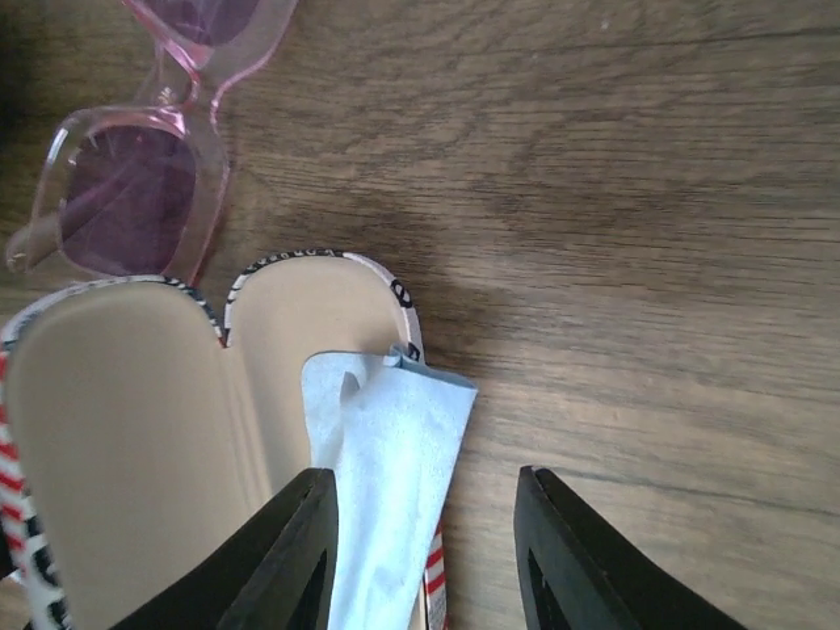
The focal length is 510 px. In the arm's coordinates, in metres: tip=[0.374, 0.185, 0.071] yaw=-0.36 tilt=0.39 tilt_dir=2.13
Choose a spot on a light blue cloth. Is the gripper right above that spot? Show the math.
Light blue cloth: at (386, 416)
Spot straight below the gripper: (470, 425)
Offset right in the picture ~ -0.022 m
Offset up in the picture ~ 0.000 m
Picture right, in the arm's axes = (cos(yaw), sin(yaw)) = (cos(-0.36), sin(-0.36)) = (0.936, -0.352)
Picture up, in the arm's axes = (-sin(yaw), cos(yaw)) = (0.352, 0.936)
Move = offset right * picture right + offset up * picture up = -0.022 * (0.936, -0.352) + 0.000 * (0.352, 0.936) = (-0.021, 0.008) m
Target = tip + move = (0.374, 0.185) + (-0.021, 0.008) = (0.353, 0.193) m
Length of the move = sqrt((-0.021)**2 + 0.008**2) = 0.022 m
Lined up (within 0.02 m)? 0.022 >= 0.02, so no
